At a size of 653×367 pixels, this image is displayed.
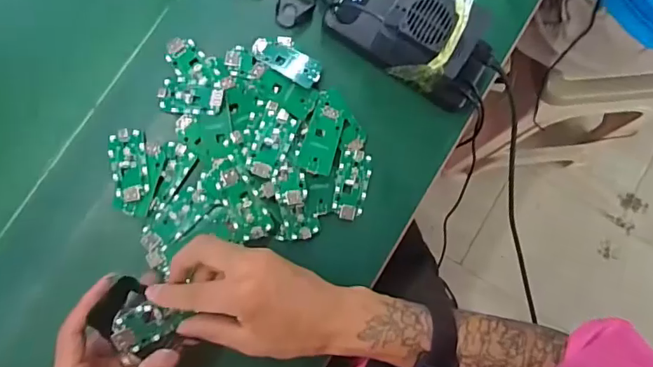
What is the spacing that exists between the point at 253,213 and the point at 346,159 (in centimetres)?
9.9

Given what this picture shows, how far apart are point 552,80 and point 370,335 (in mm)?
565

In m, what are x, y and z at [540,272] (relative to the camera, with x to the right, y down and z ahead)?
(0.534, 0.223, 1.209)

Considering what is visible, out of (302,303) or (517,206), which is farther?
(517,206)

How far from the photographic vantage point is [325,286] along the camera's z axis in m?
0.38

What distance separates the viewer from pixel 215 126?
0.44m

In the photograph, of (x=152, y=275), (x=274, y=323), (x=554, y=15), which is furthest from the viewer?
(x=554, y=15)

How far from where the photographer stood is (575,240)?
1.21 m

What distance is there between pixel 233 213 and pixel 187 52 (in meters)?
0.15

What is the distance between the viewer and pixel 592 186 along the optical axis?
3.921 feet

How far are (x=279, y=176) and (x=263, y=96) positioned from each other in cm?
7.5

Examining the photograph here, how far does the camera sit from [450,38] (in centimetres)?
40.9

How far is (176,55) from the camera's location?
456mm

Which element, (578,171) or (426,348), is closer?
(426,348)

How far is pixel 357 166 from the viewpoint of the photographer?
1.521 feet

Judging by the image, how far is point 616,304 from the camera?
3.847ft

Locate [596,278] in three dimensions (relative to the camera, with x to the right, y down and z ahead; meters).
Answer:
(0.669, 0.236, 1.195)

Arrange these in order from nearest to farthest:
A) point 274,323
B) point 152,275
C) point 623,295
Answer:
point 274,323
point 152,275
point 623,295

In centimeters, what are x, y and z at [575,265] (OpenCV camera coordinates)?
(62.1, 20.6, 120.5)

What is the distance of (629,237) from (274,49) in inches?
43.48

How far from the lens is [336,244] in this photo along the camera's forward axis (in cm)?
45.8

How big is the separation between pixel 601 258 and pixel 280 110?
3.494 feet
